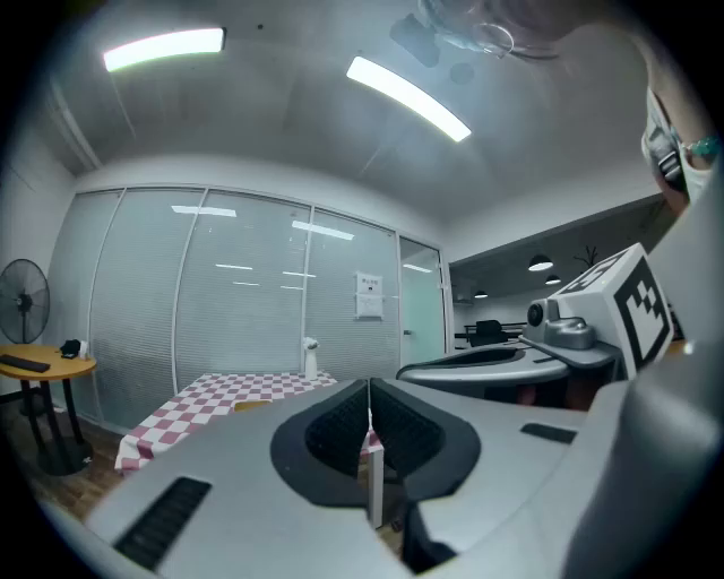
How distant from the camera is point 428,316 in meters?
2.270

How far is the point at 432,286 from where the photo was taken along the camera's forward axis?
7.970ft

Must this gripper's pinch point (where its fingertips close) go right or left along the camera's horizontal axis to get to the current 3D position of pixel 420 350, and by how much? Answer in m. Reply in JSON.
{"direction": "right", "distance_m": 0.728}

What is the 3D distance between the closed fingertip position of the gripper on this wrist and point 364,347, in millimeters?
1673

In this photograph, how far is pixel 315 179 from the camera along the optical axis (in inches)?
68.15

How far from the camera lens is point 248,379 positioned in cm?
102.0

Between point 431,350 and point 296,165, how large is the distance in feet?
9.529

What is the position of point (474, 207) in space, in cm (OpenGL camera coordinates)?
(178.0, 133.2, -230.2)

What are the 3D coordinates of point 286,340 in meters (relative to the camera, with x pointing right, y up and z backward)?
(-0.657, -0.435, -1.355)

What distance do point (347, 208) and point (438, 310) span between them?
6.155ft

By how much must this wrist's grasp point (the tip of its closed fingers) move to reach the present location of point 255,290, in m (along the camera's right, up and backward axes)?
(-0.924, 0.055, -1.190)

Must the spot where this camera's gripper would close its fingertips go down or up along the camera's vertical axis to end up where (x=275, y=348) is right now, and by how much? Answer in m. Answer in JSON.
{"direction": "down", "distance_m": 0.440}

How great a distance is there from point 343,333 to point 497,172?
119.47 inches

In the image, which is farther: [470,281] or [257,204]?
[470,281]

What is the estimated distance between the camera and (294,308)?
143.7 cm

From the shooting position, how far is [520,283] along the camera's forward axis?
4.201 m

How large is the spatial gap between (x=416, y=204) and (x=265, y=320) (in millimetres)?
2642

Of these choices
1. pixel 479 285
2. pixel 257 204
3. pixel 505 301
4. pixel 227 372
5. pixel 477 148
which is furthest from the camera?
pixel 479 285

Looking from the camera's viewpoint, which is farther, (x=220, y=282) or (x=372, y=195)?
(x=372, y=195)

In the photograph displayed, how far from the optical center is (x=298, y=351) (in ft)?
4.534

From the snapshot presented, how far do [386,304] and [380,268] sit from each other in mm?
423

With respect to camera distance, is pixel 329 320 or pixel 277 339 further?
pixel 329 320

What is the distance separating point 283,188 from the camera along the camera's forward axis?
1538 mm

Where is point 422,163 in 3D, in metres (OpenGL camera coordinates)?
(0.831, 1.795, -2.014)

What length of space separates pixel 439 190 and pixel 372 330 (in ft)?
8.216

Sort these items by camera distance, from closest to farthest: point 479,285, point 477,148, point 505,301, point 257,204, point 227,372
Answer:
1. point 227,372
2. point 257,204
3. point 477,148
4. point 505,301
5. point 479,285

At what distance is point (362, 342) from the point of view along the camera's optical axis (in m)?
1.694
